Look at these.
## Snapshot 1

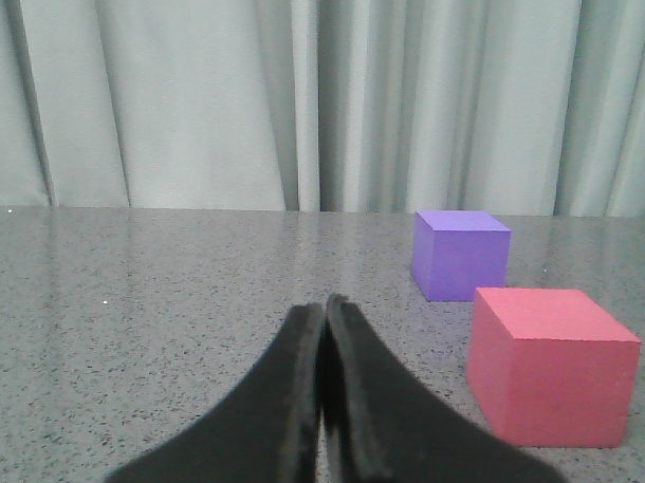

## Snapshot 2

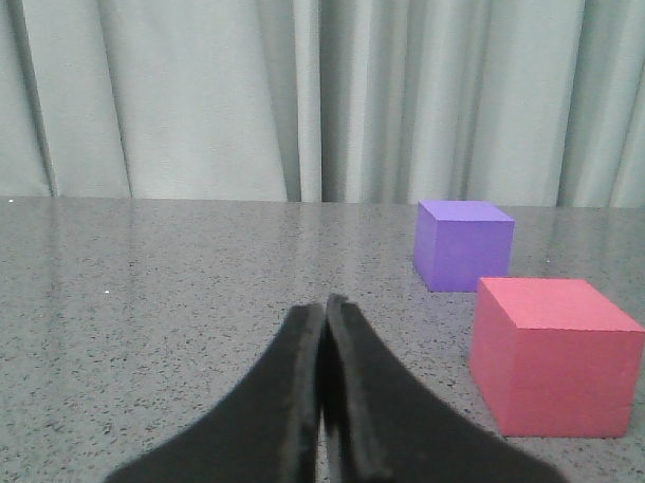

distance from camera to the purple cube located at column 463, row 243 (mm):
402
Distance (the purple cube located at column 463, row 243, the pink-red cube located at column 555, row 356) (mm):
166
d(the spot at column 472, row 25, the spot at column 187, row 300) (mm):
476
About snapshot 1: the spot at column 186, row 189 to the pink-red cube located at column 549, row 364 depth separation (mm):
416
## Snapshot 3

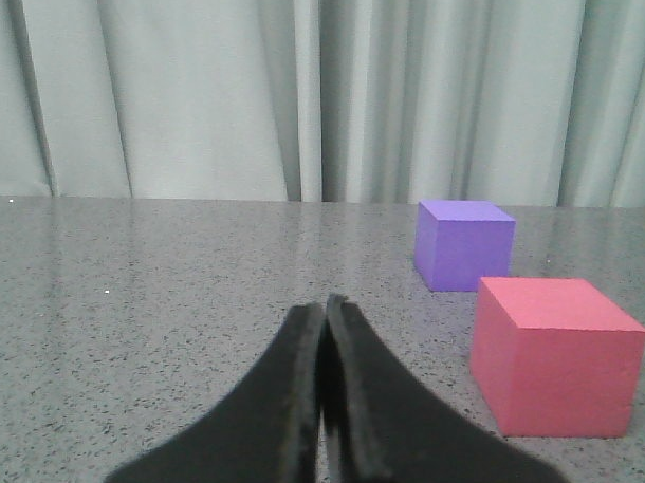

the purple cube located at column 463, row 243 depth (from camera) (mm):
401
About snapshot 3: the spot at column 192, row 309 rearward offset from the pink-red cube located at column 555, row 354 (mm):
131
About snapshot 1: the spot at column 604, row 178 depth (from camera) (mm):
673
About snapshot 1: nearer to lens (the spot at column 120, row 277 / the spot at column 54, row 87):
spot at column 120, row 277
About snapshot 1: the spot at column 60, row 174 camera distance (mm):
643
